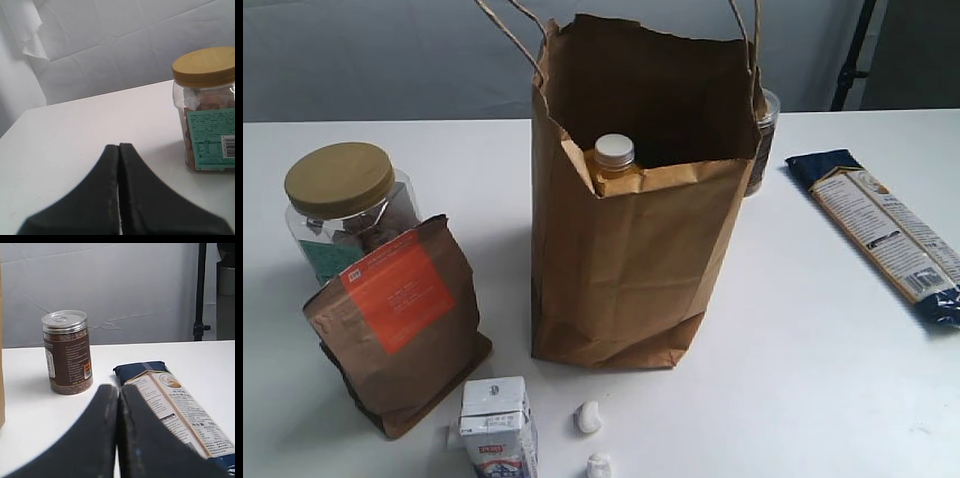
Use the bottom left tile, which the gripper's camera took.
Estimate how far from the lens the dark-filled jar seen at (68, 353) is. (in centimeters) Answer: Around 51.5 centimeters
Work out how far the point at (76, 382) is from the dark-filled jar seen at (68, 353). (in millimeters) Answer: Around 54 millimeters
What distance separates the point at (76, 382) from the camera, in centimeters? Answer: Around 54.0 centimeters
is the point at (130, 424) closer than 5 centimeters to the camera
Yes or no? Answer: No
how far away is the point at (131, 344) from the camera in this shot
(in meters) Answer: Around 0.709 meters
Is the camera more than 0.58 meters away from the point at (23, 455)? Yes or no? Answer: No
